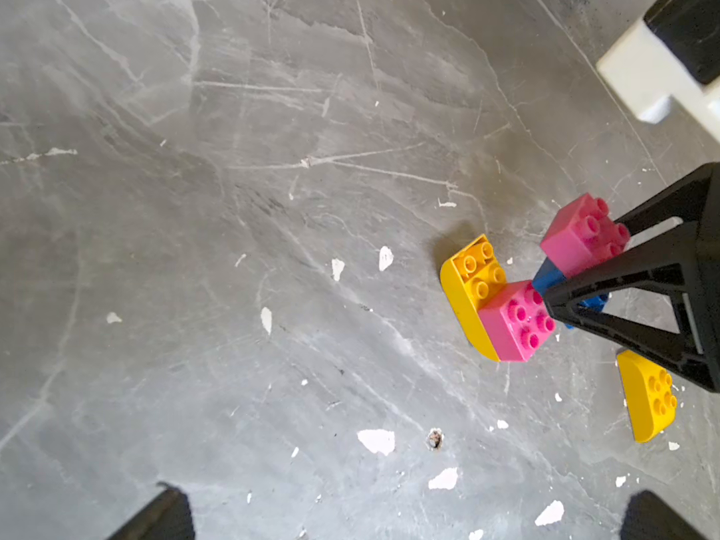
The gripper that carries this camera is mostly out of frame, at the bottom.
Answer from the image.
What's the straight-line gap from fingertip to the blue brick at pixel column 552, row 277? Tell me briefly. 16.3 cm from the fingertips.
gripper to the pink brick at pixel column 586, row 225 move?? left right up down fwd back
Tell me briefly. Looks like 8.8 cm right, 0.7 cm up and 13.4 cm forward.
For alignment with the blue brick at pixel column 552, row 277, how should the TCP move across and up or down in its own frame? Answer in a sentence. To line the gripper up with the blue brick at pixel column 552, row 277 in its own frame, it should move 7.8 cm right and 2.3 cm down.
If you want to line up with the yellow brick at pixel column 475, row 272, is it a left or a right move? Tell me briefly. Right.
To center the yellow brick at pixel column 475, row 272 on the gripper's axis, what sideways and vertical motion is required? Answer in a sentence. The sideways and vertical offset from the gripper's axis to the yellow brick at pixel column 475, row 272 is 4.3 cm right and 3.3 cm down.
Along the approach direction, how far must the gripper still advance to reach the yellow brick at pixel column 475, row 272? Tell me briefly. 16.5 cm more.
